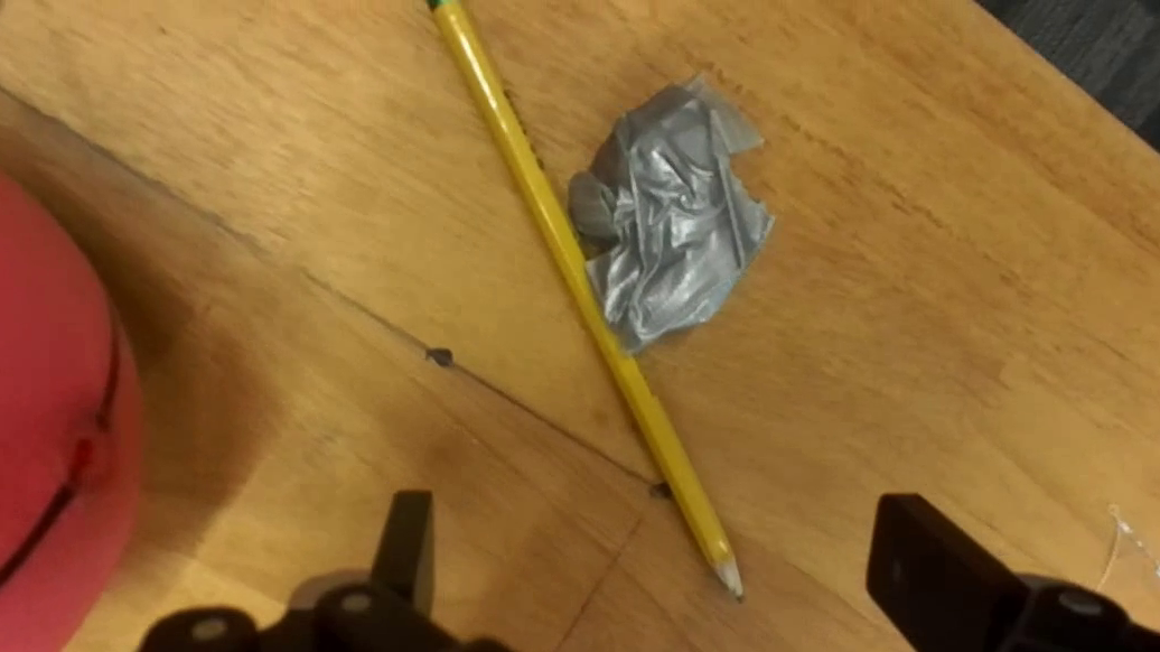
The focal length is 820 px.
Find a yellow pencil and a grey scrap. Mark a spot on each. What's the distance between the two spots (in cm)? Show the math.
Yellow pencil: at (484, 82), depth ≈ 18.4 cm
Grey scrap: at (669, 220), depth ≈ 18.2 cm
Offset across the image ≈ 5.2 cm
Depth offset = 18.4 - 18.2 = 0.2 cm
Total distance = √(offset across the image² + depth offset²) = √(5.2² + 0.2²) = 5.2 cm
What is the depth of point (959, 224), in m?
0.21
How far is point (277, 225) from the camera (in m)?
0.19
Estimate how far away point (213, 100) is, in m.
0.18
